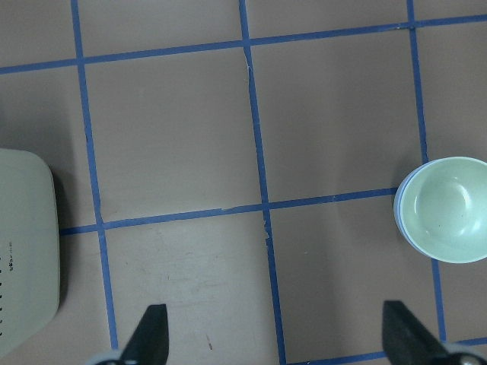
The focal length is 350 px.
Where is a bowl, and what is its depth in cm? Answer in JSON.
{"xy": [440, 201], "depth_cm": 51.4}
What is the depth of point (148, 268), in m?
0.516
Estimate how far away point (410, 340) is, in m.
0.121
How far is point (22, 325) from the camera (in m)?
0.417
